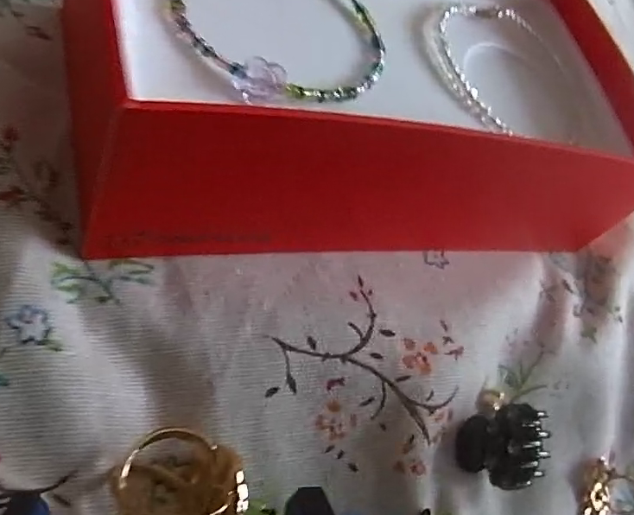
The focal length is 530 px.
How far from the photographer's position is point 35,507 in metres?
0.095

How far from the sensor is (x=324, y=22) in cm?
16.7

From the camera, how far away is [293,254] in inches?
6.54

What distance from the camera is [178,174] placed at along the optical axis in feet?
0.400

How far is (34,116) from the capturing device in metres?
0.149

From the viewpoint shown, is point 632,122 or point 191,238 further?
point 632,122

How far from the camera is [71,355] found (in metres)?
0.128

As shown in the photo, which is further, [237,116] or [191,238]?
[191,238]

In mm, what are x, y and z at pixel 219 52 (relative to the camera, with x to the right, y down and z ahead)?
(-22, -50, 145)

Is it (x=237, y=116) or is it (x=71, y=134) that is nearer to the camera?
(x=237, y=116)

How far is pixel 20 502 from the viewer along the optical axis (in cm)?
9.5

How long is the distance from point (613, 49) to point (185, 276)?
172mm

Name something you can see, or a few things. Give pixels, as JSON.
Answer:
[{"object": "gold ring", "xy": [179, 490]}]

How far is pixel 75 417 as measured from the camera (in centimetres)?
12.3

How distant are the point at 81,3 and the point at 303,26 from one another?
0.058 metres

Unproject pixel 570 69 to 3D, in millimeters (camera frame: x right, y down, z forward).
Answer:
(95, -69, 211)

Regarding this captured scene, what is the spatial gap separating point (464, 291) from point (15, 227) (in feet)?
0.416

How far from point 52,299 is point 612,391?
18.1cm
